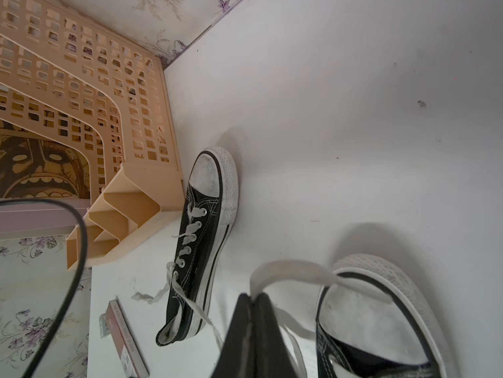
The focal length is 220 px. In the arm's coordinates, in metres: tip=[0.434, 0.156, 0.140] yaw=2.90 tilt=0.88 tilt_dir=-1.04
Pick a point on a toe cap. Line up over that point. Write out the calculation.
Toe cap: pixel (362, 318)
Going straight down, the gripper lands at: (334, 262)
Offset right in the picture ≈ 0.019 m
Offset up in the picture ≈ -0.031 m
Picture right, in the arm's axes = (cos(yaw), sin(yaw)) = (cos(2.90), sin(2.90)) = (-0.971, 0.239)
Picture up, in the arm's axes = (-sin(yaw), cos(yaw)) = (-0.239, -0.971)
Move = offset right × picture right + offset up × picture up = 0.019 × (-0.971, 0.239) + (-0.031) × (-0.239, -0.971) = (-0.011, 0.035) m
Goal = tip + move = (0.434, 0.156) + (-0.011, 0.035) = (0.423, 0.191) m
Distance to move = √((-0.011)² + 0.035²) = 0.037 m
Lined up before moving (within 0.02 m)? 0.037 ≥ 0.02, so no
